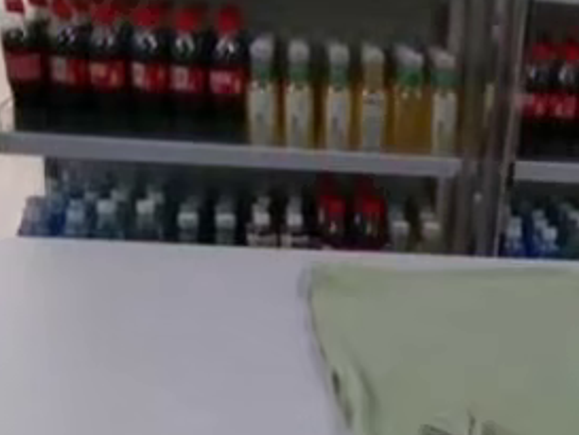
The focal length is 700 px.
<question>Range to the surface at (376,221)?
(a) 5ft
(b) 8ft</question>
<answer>a</answer>
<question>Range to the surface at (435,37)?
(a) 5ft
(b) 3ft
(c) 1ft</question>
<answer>a</answer>
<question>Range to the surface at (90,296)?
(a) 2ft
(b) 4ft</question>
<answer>a</answer>
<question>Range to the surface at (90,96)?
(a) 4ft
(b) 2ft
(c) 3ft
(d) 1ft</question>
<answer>a</answer>
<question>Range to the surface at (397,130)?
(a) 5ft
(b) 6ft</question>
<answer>a</answer>
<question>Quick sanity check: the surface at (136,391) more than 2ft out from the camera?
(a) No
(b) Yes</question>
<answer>a</answer>
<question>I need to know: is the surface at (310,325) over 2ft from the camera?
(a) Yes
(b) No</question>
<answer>b</answer>
